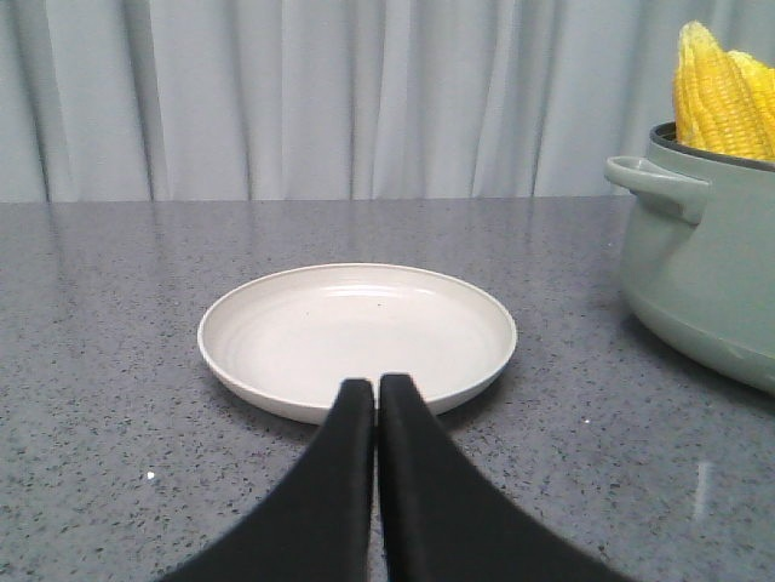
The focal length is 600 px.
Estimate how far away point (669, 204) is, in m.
0.36
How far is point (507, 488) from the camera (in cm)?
28.1
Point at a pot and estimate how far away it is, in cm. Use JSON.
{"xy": [698, 254], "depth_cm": 34.4}
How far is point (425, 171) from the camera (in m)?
0.78
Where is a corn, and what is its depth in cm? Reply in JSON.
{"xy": [717, 114], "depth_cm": 37.1}
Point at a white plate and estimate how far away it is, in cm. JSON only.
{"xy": [294, 332], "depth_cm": 40.3}
